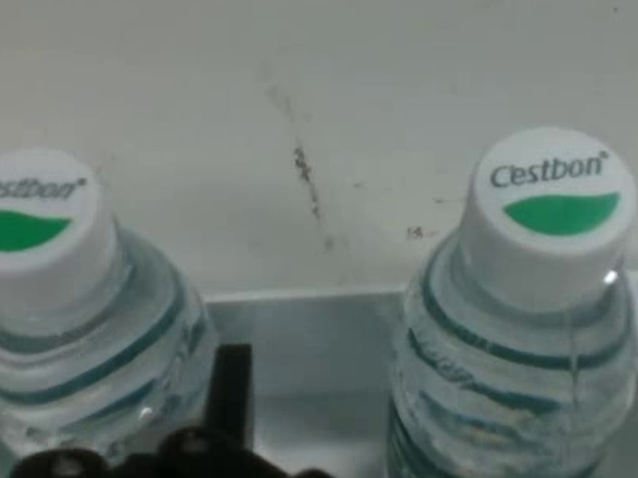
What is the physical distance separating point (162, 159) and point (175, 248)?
0.048m

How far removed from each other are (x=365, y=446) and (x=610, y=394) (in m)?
0.140

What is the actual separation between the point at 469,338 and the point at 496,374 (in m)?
0.011

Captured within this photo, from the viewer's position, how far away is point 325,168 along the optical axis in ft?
1.393

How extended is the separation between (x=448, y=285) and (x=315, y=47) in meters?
0.269

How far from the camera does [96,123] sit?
0.446 m

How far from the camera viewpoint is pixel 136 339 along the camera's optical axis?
0.217 metres

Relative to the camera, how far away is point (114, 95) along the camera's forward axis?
1.493ft

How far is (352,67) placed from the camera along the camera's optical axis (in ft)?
1.494

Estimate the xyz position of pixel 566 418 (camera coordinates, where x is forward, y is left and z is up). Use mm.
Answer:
(225, -57, -41)

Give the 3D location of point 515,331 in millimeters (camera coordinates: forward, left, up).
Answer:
(213, -43, -20)

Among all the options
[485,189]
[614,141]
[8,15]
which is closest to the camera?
[485,189]

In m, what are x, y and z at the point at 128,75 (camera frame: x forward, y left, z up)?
(0.461, 0.091, 0.078)

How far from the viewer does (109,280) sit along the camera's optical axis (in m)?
0.205

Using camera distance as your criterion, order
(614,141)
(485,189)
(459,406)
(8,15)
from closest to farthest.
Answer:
(485,189)
(459,406)
(614,141)
(8,15)

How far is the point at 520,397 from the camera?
22.2cm

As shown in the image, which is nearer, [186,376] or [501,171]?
[501,171]

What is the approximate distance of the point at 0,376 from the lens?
0.211 m

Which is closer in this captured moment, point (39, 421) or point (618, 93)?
point (39, 421)

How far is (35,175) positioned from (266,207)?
22.2cm

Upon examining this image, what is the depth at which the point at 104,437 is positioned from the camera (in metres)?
0.223

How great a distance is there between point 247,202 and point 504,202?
0.235 m

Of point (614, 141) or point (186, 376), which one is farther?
point (614, 141)
